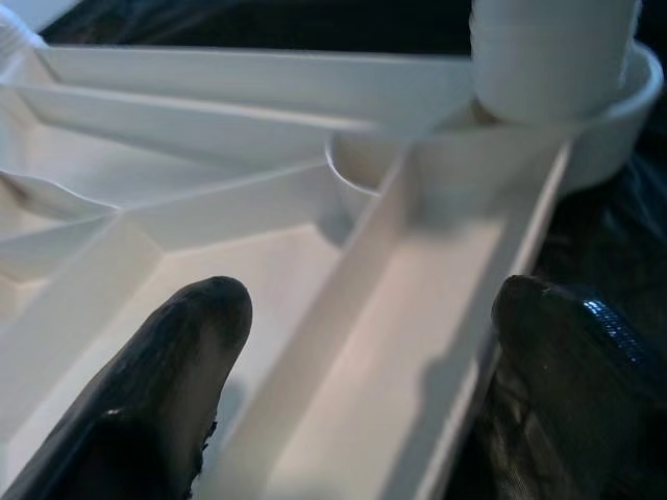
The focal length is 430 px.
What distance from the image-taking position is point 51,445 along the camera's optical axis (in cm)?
5.5

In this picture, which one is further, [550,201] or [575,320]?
[550,201]

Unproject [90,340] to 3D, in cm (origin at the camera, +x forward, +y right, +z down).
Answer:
(17.6, -10.4, 3.8)

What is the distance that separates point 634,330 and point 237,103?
213mm

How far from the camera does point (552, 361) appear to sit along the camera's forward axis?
78 millimetres

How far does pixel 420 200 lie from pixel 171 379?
0.402ft

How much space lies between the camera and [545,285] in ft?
0.271

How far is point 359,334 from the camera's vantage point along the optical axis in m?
0.139

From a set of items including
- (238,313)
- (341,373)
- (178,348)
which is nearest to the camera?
(178,348)

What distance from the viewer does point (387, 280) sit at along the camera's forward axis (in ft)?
0.494

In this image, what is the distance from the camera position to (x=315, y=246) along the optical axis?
0.567ft

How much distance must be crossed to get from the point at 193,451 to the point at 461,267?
10.3 centimetres

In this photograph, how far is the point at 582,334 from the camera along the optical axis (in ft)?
0.225

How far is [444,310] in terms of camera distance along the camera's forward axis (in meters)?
0.138

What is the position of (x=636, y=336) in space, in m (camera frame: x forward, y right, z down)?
(0.064, 0.046, 0.014)

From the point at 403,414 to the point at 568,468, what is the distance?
0.163ft

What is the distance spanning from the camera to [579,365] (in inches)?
2.75

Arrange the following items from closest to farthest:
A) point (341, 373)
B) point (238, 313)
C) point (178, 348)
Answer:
point (178, 348)
point (238, 313)
point (341, 373)

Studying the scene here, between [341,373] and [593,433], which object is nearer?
[593,433]

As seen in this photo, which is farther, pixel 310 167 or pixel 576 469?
pixel 310 167

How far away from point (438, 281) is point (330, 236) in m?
0.050

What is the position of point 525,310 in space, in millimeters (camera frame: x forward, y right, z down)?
(87, 39, 13)
